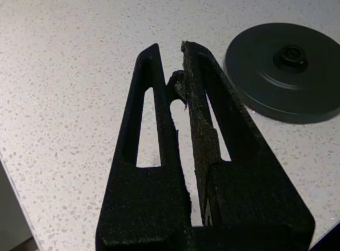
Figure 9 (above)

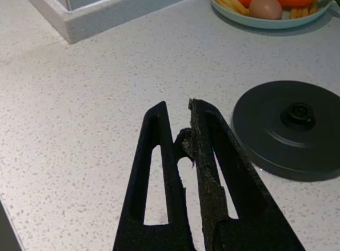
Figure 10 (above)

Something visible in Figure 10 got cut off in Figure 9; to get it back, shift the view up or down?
up
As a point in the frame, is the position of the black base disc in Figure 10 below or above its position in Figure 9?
below
